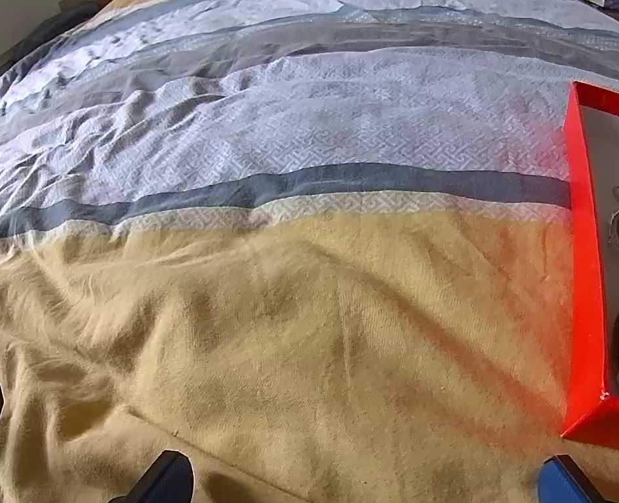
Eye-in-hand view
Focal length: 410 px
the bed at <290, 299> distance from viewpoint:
15cm.
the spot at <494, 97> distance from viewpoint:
25cm.
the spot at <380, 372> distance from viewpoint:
13cm.
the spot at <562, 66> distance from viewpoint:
29cm.
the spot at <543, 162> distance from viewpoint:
20cm.
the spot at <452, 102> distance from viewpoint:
25cm.
